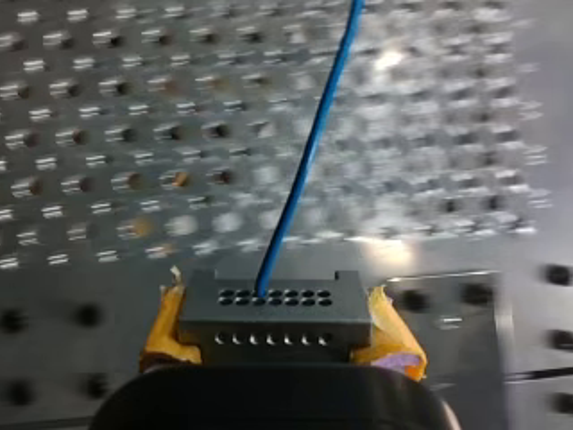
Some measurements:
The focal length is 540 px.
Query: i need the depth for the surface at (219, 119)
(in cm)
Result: 23.2 cm
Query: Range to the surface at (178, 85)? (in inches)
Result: 9.0 in
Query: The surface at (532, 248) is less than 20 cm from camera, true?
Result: no
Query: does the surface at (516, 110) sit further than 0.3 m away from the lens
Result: no
